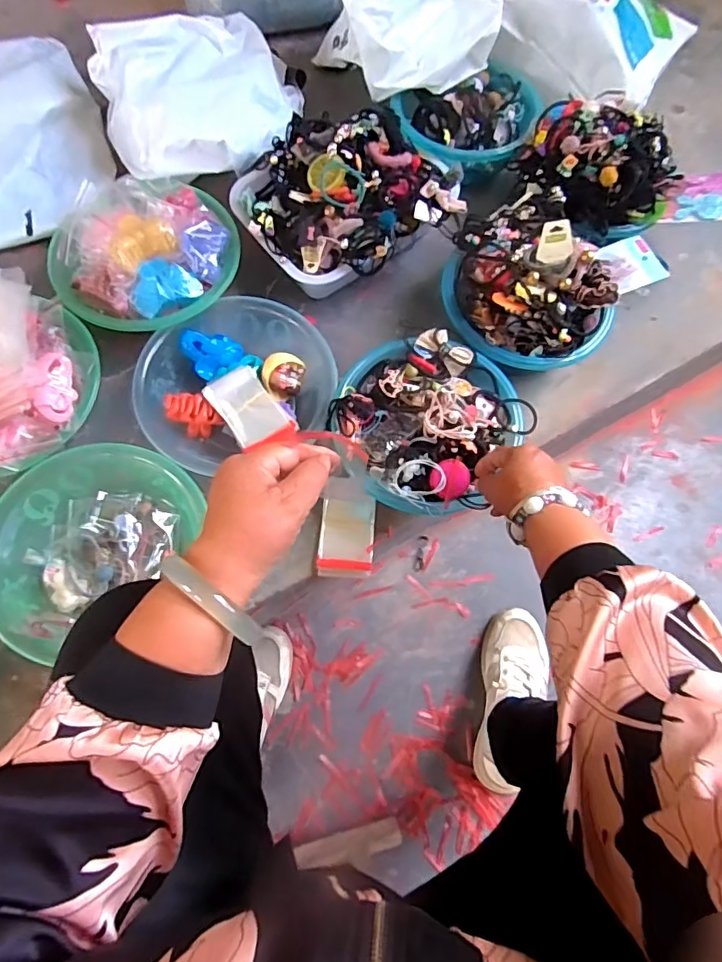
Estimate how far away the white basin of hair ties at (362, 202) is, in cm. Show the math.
Edge pixels: (397, 122), (266, 253)
Real span: about 25.8 cm
Span in pixels = sqrt((397 - 266)^2 + (253 - 122)^2) = 185 px
Focal length: about 520 px
Distance from the camera = focal length * real span / span in pixels = 520 * 25.8 / 185 = 72.5 cm
